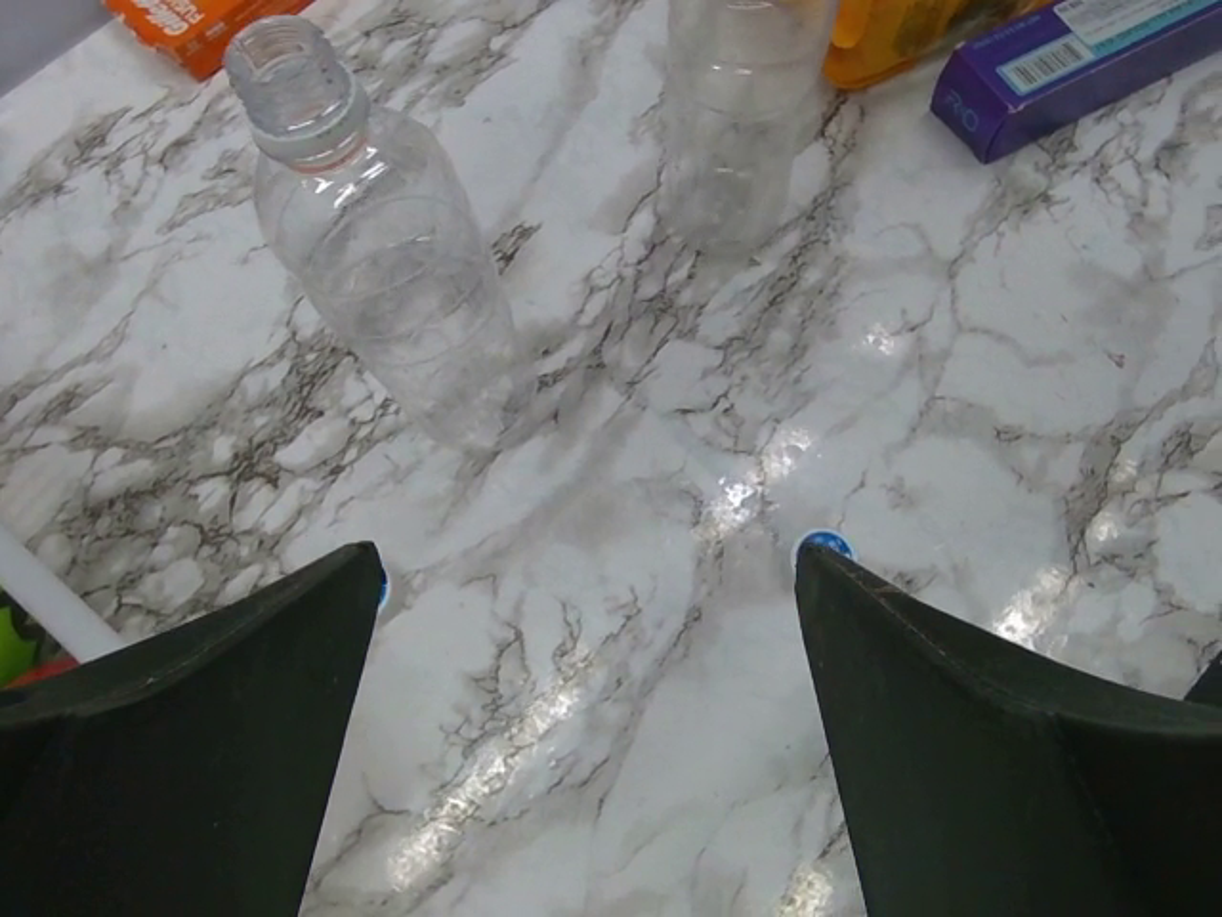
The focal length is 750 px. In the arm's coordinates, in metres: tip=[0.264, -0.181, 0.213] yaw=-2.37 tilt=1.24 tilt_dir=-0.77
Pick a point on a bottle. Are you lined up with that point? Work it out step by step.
Bottle: pixel (363, 209)
Spot straight below the gripper: (635, 666)
Offset right in the image ≈ -0.069 m
Offset up in the image ≈ 0.110 m
Image right, in the arm's axes = (cos(yaw), sin(yaw)) = (cos(-2.37), sin(-2.37)) = (-0.717, -0.697)
Image up, in the arm's axes = (-sin(yaw), cos(yaw)) = (0.697, -0.717)
Move = offset right × image right + offset up × image up = -0.069 × (-0.717, -0.697) + 0.110 × (0.697, -0.717) = (0.126, -0.031) m
Target = tip + move = (0.264, -0.181) + (0.126, -0.031) = (0.390, -0.212) m
Distance to move = √(0.126² + (-0.031)²) = 0.130 m
Lined up (within 0.02 m)? 0.130 ≥ 0.02, so no
